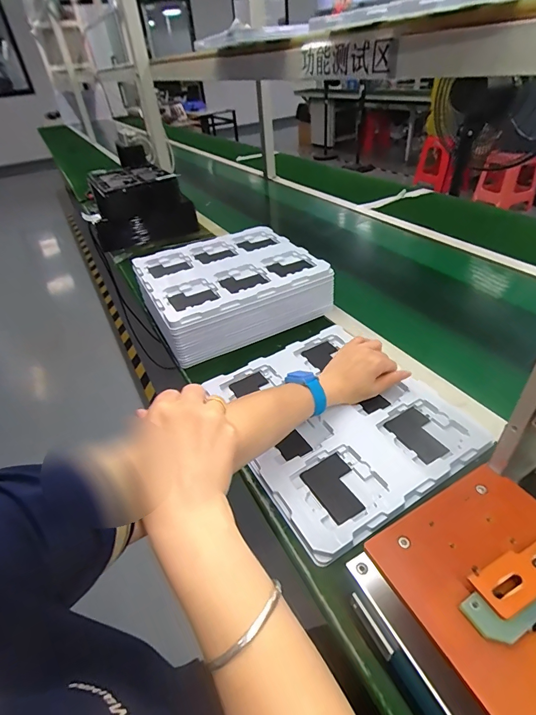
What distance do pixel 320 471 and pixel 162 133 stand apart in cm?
139.2

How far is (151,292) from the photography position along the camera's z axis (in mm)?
688

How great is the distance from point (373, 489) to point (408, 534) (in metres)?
0.145

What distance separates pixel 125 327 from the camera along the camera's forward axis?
221.4 cm

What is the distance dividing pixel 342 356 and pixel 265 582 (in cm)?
35.5

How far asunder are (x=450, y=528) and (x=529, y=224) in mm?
1116

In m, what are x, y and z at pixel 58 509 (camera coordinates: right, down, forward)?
(-0.131, 0.094, 0.233)

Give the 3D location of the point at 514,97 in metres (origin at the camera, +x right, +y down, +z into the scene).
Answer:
(0.739, -0.780, 1.119)

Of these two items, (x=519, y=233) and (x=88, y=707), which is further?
(x=519, y=233)

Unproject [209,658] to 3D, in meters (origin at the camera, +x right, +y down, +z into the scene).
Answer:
(-0.033, 0.168, 0.208)

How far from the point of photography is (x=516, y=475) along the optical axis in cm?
31.8

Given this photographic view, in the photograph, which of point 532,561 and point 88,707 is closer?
point 88,707

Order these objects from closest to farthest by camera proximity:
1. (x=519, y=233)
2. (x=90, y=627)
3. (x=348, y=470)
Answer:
1. (x=90, y=627)
2. (x=348, y=470)
3. (x=519, y=233)

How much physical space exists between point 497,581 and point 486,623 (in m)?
0.027

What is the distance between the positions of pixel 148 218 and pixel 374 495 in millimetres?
1064

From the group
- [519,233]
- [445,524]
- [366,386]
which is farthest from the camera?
[519,233]

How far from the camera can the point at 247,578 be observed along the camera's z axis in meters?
0.229

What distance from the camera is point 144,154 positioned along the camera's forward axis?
1360mm

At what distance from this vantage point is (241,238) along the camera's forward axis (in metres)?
0.847

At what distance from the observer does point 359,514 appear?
41.5 centimetres

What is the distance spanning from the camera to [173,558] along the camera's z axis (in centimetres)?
22.9

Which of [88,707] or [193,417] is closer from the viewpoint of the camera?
[88,707]

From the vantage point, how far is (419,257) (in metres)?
1.536
